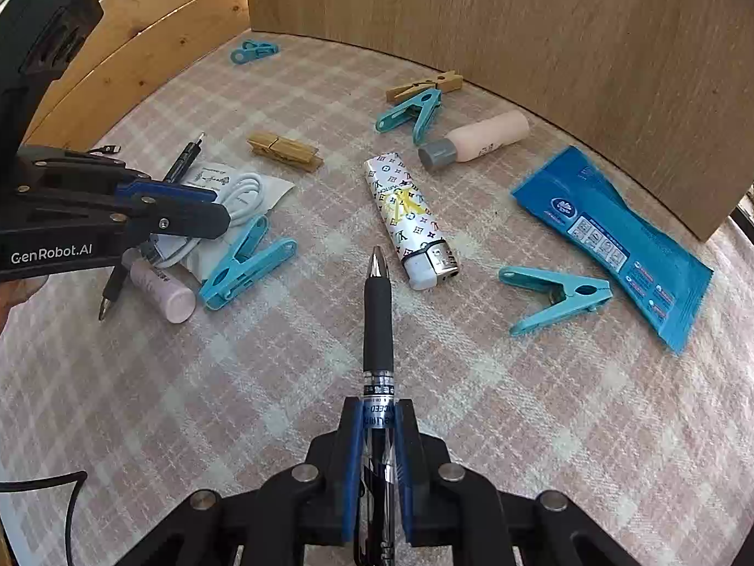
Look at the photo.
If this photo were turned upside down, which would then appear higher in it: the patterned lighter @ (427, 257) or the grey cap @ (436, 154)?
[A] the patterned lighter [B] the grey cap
[A]
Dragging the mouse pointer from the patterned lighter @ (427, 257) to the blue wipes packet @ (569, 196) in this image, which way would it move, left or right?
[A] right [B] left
[A]
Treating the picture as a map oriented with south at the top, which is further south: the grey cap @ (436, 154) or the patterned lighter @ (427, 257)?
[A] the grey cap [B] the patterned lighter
[A]
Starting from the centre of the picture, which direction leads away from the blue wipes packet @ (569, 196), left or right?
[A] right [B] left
[B]
